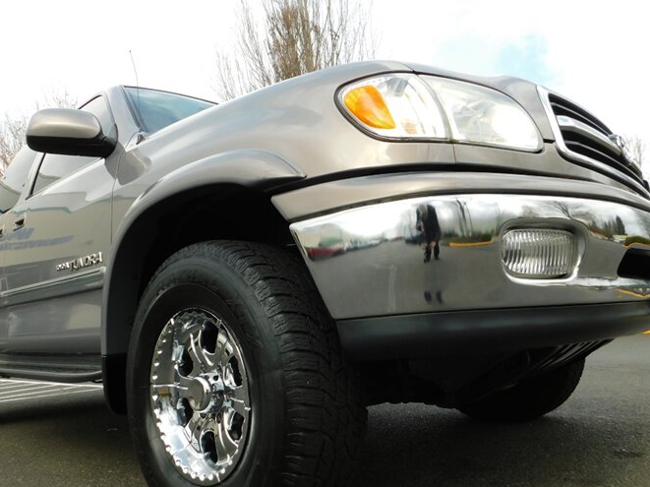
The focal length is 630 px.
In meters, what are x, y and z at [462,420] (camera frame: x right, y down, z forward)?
(0.70, 0.91, 3.23)

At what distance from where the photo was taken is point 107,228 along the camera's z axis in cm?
237

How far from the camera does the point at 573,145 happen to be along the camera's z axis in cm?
190

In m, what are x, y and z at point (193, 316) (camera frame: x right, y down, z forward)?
(-0.39, 0.21, 1.84)

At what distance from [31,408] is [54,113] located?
3234 millimetres

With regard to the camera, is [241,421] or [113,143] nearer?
[241,421]

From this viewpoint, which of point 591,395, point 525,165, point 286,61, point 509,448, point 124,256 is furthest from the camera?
point 286,61

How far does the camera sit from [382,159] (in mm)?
1550

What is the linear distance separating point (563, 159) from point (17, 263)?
8.27ft

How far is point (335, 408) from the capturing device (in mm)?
1512

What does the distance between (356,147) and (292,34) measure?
14.0 metres

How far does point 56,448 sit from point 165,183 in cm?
190

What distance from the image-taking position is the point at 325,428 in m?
1.48

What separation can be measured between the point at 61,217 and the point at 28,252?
0.37 meters

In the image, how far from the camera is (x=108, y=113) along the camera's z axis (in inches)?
109

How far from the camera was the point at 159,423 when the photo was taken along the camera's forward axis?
6.13 feet

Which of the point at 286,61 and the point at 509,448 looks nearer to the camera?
the point at 509,448

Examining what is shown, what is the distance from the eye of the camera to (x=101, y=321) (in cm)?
221

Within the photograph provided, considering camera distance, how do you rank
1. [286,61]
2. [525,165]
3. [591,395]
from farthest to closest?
1. [286,61]
2. [591,395]
3. [525,165]

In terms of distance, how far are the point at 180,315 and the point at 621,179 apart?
4.75ft

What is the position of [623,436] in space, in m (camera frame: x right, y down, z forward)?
(1.26, 0.82, 2.68)

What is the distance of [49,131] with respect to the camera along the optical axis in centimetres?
231

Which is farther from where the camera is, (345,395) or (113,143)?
(113,143)
